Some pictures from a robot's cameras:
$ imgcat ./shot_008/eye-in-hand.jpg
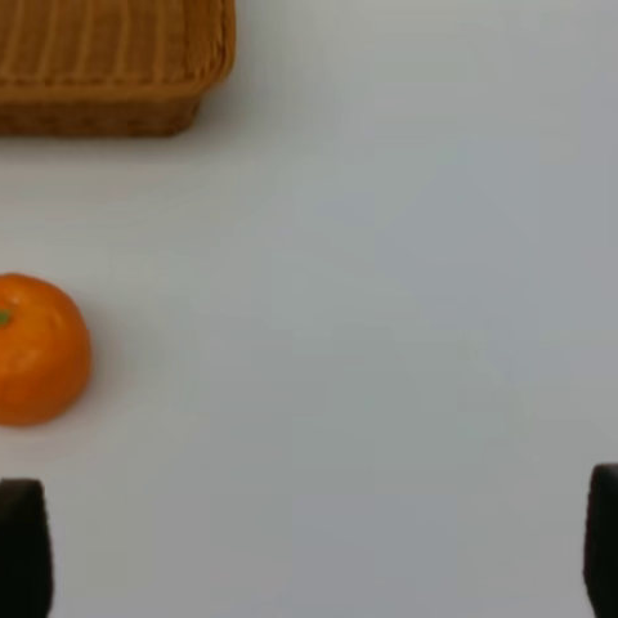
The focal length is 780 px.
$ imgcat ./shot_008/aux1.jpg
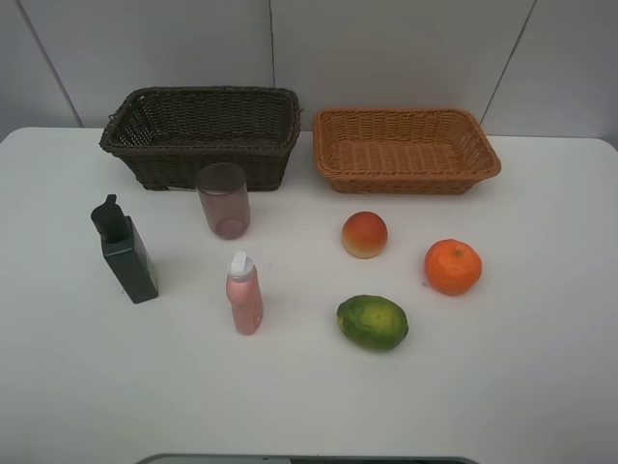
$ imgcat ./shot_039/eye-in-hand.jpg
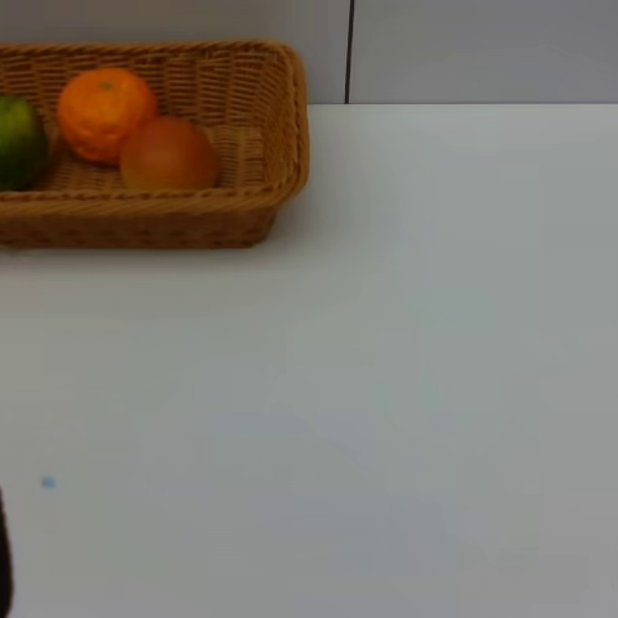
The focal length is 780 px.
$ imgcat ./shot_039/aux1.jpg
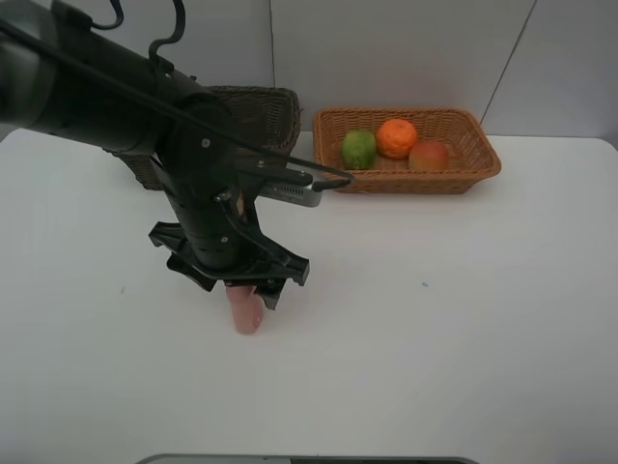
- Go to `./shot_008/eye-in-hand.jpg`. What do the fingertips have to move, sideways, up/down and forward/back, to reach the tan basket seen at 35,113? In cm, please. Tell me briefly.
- Move the gripper 14.0 cm left, 0.3 cm up and 36.6 cm forward.
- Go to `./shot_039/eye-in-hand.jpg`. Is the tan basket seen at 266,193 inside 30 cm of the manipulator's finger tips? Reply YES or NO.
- NO
